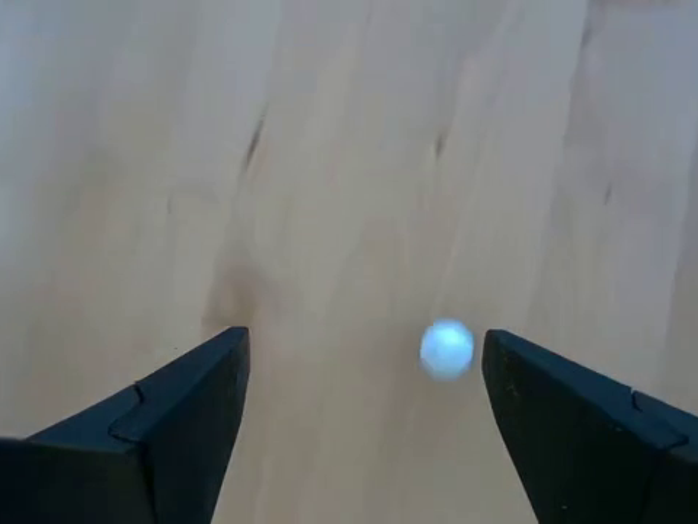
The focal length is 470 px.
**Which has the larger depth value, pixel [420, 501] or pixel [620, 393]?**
pixel [420, 501]

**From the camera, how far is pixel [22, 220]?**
approximately 251mm

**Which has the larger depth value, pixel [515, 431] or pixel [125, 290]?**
pixel [125, 290]

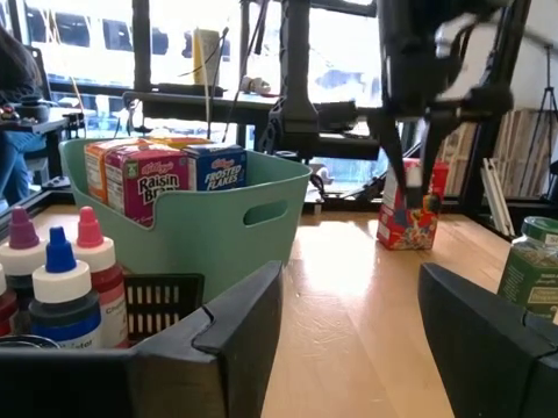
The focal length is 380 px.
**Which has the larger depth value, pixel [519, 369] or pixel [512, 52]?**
pixel [512, 52]

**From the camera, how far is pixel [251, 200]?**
approximately 346mm

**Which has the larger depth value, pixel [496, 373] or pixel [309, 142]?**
pixel [309, 142]

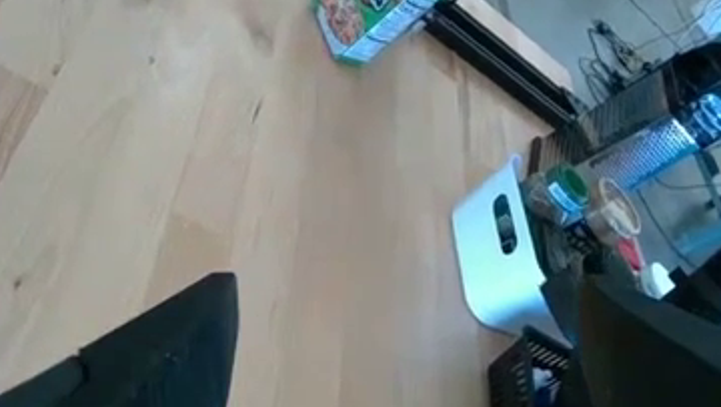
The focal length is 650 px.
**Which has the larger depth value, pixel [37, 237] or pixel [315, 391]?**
pixel [315, 391]

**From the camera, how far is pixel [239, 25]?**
approximately 546mm

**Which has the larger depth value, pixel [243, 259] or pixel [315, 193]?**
pixel [315, 193]

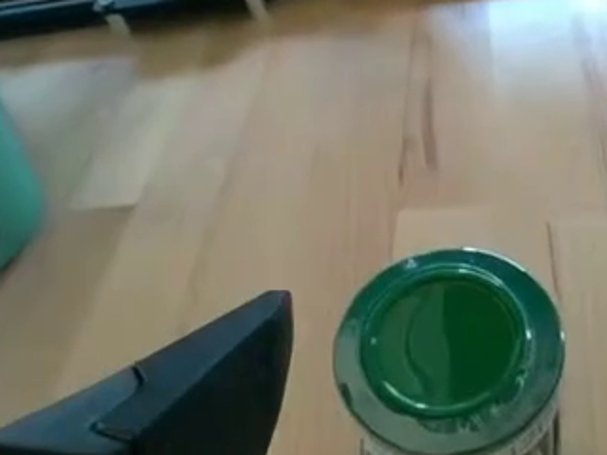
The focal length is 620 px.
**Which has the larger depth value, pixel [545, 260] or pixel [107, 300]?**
pixel [107, 300]

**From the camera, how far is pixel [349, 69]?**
approximately 364mm

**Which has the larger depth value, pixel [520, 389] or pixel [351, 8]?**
pixel [351, 8]

